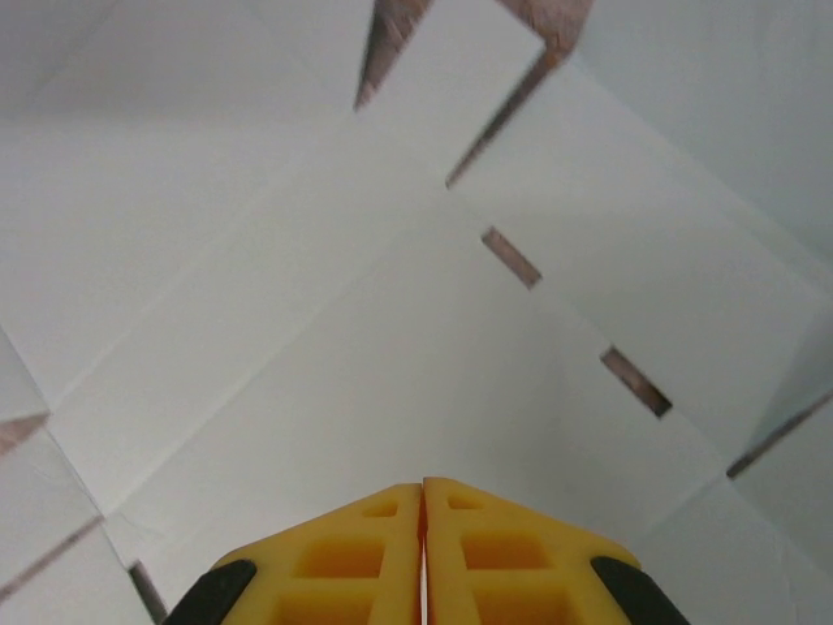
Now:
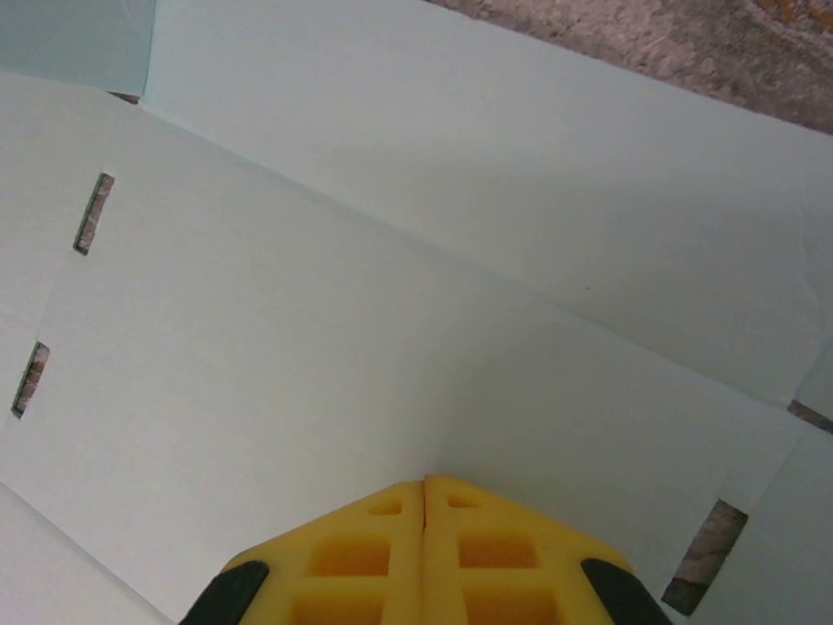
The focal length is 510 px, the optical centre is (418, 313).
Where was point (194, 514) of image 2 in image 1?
[56, 304]
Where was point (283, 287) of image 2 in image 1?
[109, 155]
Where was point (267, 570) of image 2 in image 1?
on the gripper
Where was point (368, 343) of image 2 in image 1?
[157, 175]
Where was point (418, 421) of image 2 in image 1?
[184, 211]
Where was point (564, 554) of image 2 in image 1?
on the gripper
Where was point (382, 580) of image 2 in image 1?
on the gripper
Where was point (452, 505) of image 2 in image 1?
on the gripper
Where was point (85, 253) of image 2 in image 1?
out of view
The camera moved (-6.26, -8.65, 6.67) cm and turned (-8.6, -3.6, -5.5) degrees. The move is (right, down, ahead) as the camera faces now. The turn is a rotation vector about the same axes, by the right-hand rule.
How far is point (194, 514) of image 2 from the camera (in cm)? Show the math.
Same point in image 1: (56, 304)
Lens distortion: small
Without the rotation = (56, 304) rotated by (8.6, 3.6, 5.5) degrees = (102, 196)
Shift in y = 196 - 514 = -318 px
Pixels from centre = 196 - 313 = -117 px
Depth = (focal length × move down - pixels from centre × move ahead) / shift = (510 × (-8.65) - (-117) × 6.67) / (-318) = (-4411.5 - (-780.39)) / (-318) = -3631.11 / (-318) = 11.4 cm
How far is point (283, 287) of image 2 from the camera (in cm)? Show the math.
Same point in image 1: (109, 155)
Lens distortion: small
Without the rotation = (109, 155) rotated by (8.6, 3.6, 5.5) degrees = (154, 45)
Shift in y = 45 - 287 = -242 px
Pixels from centre = 45 - 313 = -268 px
Depth = (focal length × move down - pixels from centre × move ahead) / shift = (510 × (-8.65) - (-268) × 6.67) / (-242) = (-4411.5 - (-1787.56)) / (-242) = -2623.94 / (-242) = 10.8 cm
